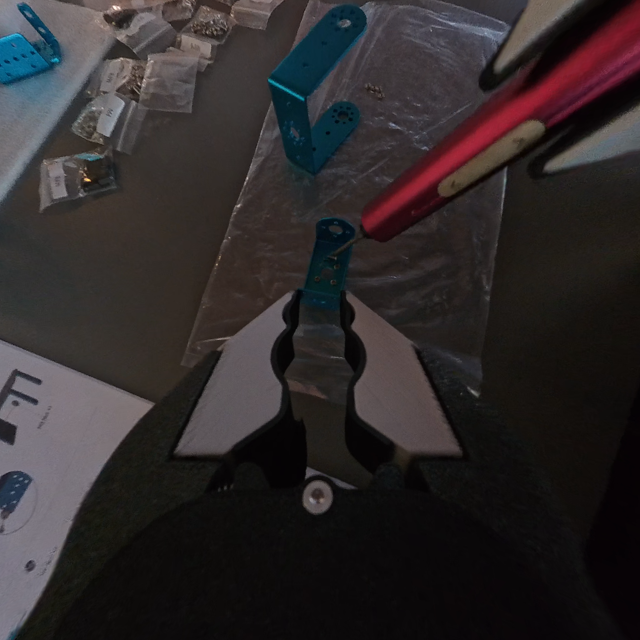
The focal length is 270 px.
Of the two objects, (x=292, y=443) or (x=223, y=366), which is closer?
(x=223, y=366)

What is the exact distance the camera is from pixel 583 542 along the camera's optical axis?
13.5 cm

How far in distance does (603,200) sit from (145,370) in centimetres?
31.2

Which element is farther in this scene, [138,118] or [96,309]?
[138,118]

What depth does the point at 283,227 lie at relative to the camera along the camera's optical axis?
188mm

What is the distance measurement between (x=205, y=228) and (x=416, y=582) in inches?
8.16

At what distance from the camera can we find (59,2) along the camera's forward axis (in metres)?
0.251

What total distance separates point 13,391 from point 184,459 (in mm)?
203

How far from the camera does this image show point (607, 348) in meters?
0.154

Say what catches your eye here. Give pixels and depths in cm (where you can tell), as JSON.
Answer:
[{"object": "larger blue U-shaped bracket", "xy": [303, 95], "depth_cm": 14.2}, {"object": "clear plastic sheet", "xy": [430, 266]}, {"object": "small blue metal bracket", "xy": [327, 263], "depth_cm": 15.9}, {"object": "red electric screwdriver", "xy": [482, 150], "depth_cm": 8.0}]

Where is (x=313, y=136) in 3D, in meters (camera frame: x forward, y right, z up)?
(0.198, -0.005, 0.134)

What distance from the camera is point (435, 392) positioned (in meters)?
0.078

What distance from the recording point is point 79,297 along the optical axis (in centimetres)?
18.8

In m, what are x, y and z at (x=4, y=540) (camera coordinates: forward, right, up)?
(0.156, -0.179, -0.125)

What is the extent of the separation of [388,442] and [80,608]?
58mm

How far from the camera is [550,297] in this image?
0.536ft

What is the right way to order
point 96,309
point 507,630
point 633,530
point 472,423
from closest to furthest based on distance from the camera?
point 507,630
point 472,423
point 633,530
point 96,309

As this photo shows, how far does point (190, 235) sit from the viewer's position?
0.630ft
